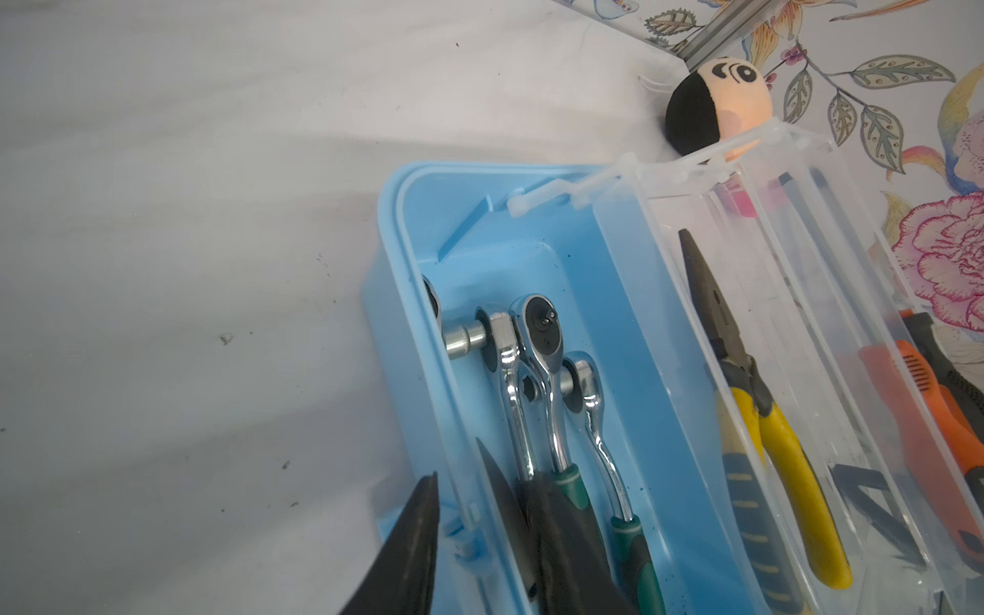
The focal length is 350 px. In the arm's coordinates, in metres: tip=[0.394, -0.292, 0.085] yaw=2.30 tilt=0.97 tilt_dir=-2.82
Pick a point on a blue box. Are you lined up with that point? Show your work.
Blue box: at (405, 298)
Where the gripper would land if it went straight down: (477, 497)
Gap right in the picture ≈ -0.026 m
Gap up in the picture ≈ 0.052 m
Picture right, in the arm's axes = (cos(yaw), sin(yaw)) = (cos(2.30), sin(2.30)) = (-0.666, 0.746)
Picture up, in the arm's axes = (-sin(yaw), cos(yaw)) = (-0.746, -0.666)
Move = gap right × picture right + gap up × picture up = -0.026 × (-0.666, 0.746) + 0.052 × (-0.746, -0.666) = (-0.021, -0.054) m
New position = tip + move = (0.394, -0.292) + (-0.021, -0.054) = (0.373, -0.346) m
Length of the move = √((-0.021)² + (-0.054)²) = 0.058 m
Lined up (within 0.02 m)? 0.058 ≥ 0.02, so no
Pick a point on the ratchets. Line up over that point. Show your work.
Ratchets: at (549, 373)
Where the gripper would land if it went straight down: (477, 497)
Gap right in the picture ≈ 0.066 m
Gap up in the picture ≈ 0.047 m
Picture right, in the arm's axes = (cos(yaw), sin(yaw)) = (cos(2.30), sin(2.30)) = (-0.666, 0.746)
Picture up, in the arm's axes = (-sin(yaw), cos(yaw)) = (-0.746, -0.666)
Move = gap right × picture right + gap up × picture up = 0.066 × (-0.666, 0.746) + 0.047 × (-0.746, -0.666) = (-0.079, 0.018) m
New position = tip + move = (0.394, -0.292) + (-0.079, 0.018) = (0.315, -0.274) m
Length of the move = √((-0.079)² + 0.018²) = 0.081 m
Lined up to begin with (within 0.02 m)? 0.081 ≥ 0.02, so no
